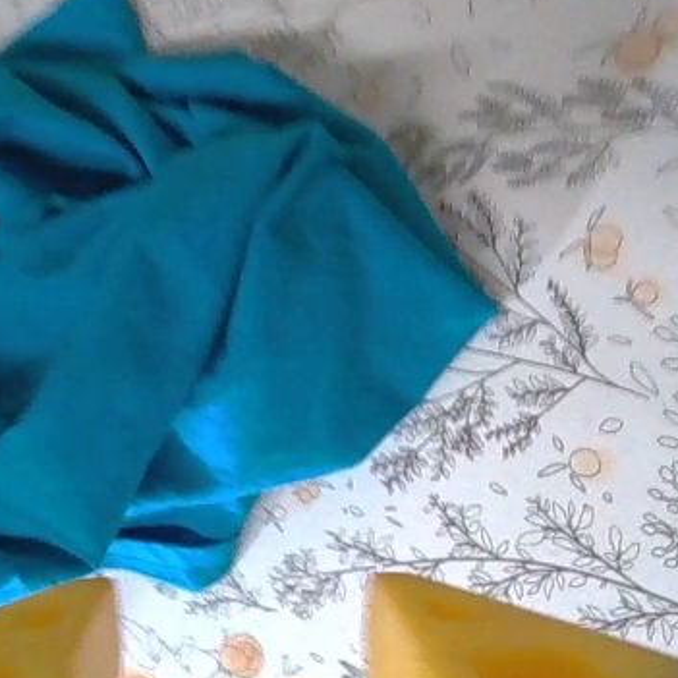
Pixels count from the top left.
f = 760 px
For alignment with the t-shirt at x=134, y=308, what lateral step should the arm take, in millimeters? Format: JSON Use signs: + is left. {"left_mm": 31}
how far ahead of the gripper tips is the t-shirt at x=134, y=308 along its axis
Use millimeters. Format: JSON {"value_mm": 143}
